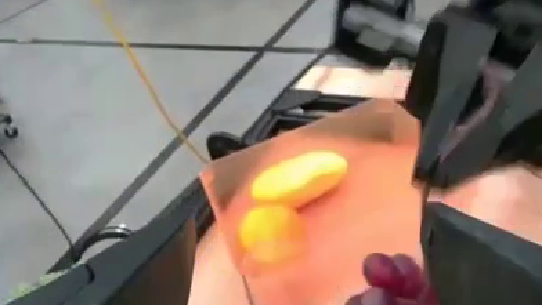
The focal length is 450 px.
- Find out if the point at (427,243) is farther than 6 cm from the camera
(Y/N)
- Y.
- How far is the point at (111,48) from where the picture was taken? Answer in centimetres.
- Its depth is about 331.3 cm.
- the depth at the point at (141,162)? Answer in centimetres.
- Roughly 212.3 cm.
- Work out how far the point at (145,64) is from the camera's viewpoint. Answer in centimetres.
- It's roughly 297.0 cm from the lens.
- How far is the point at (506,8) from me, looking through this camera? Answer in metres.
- The camera is 0.198 m from the point at (506,8).
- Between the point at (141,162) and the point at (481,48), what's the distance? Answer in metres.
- About 2.063 m.
